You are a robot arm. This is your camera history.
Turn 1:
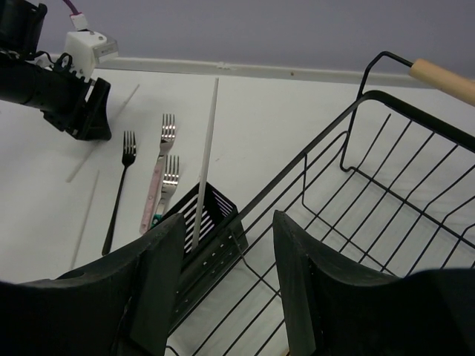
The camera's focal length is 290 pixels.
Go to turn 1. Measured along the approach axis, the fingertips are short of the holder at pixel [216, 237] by 51 millimeters.
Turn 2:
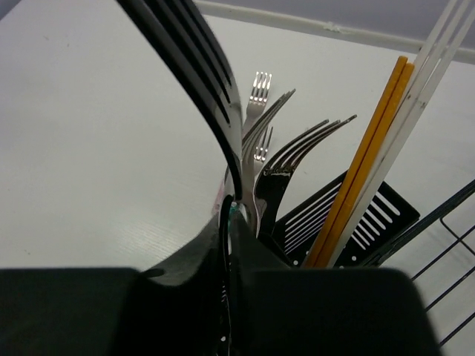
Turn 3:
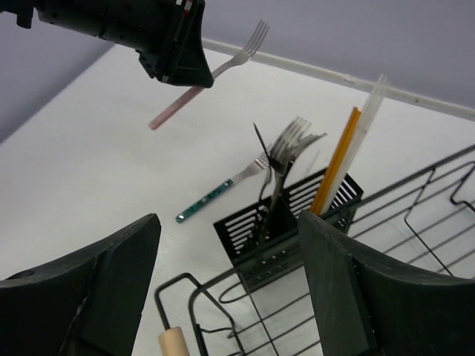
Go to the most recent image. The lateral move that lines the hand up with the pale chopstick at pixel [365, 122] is 128 millimeters to the right.
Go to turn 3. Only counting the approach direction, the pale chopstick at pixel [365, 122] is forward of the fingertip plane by 142 millimeters.
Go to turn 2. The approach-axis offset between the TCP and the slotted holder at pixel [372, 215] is 27 millimeters.
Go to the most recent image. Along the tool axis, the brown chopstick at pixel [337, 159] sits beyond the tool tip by 132 millimeters.
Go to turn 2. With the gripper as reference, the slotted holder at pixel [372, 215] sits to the right.
